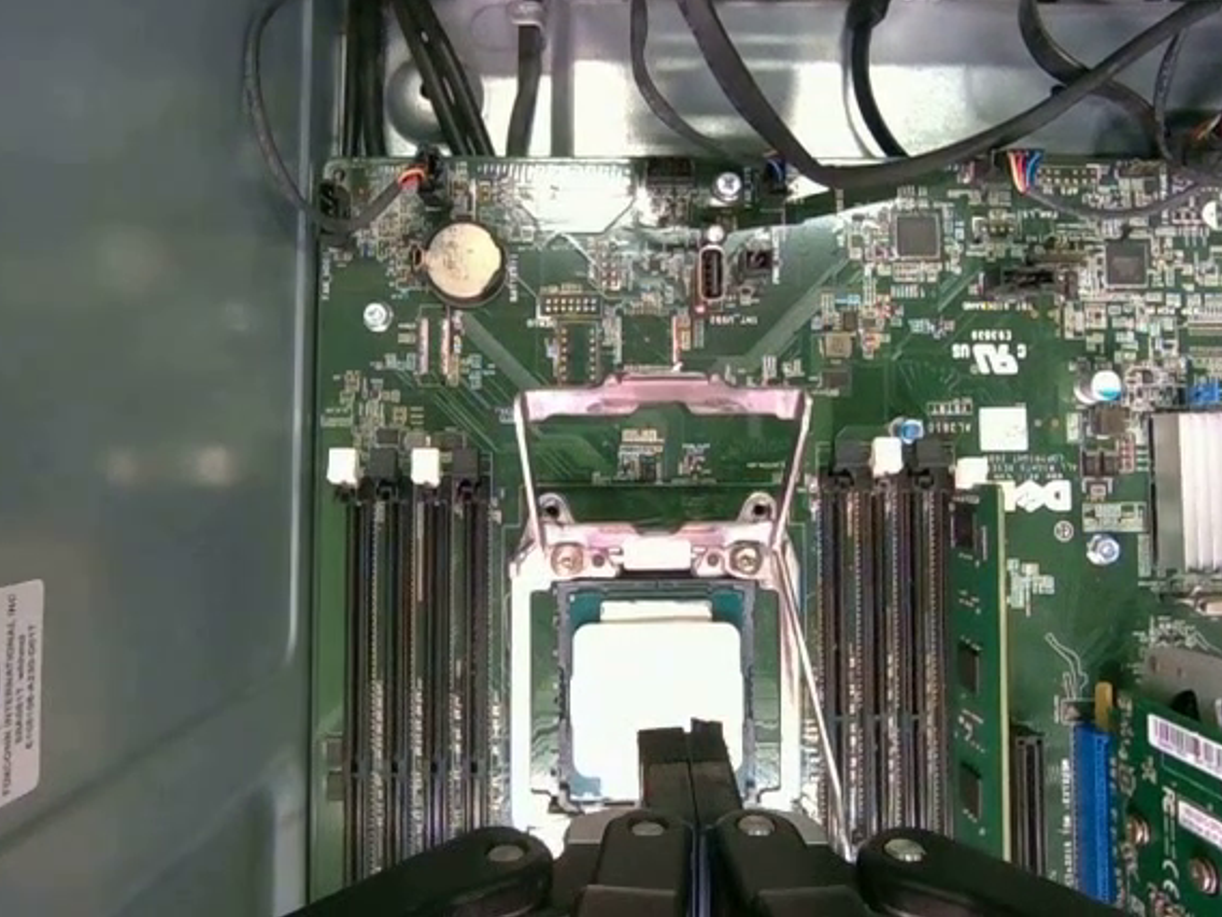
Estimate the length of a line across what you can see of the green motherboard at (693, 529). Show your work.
Physical size ~ 22.5 cm
Edge pixels: (316, 525), (1155, 536)
Size in pixels = sqrt((1155 - 316)**2 + (536 - 525)**2) = 839 px
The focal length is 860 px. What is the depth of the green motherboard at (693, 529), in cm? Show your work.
Depth = focal length * physical size / size in pixels = 860 * 22.5 / 839 = 23.1 cm
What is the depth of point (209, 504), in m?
0.175
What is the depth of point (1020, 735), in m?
0.218
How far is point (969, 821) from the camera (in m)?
0.210
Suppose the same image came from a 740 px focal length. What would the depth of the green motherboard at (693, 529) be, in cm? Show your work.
Depth = focal length * physical size / size in pixels = 740 * 22.5 / 839 = 19.8 cm
